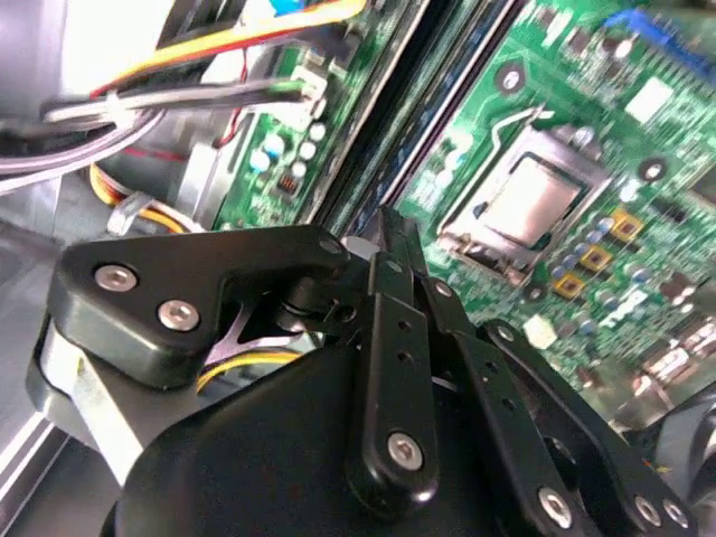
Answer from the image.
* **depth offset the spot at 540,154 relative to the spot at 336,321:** 6.4 centimetres
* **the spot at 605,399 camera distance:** 23.9 centimetres
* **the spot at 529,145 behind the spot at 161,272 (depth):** 9.6 centimetres
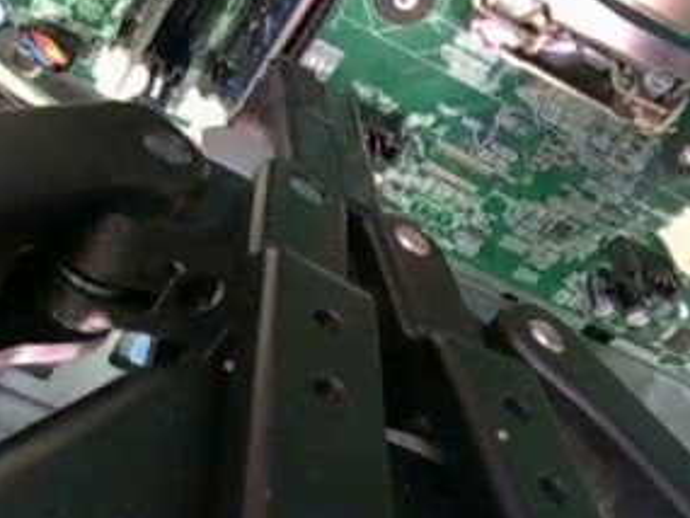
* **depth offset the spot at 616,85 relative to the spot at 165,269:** 9.5 centimetres
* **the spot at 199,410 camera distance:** 8.7 centimetres
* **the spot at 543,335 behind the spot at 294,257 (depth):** 2.3 centimetres
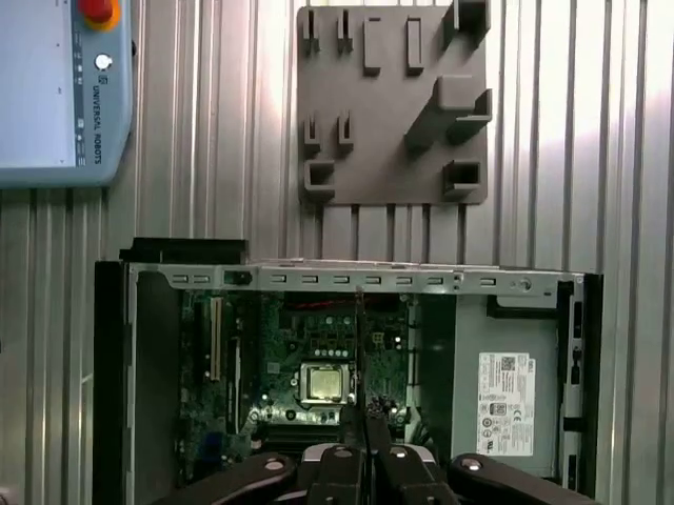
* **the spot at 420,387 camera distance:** 43.5 centimetres
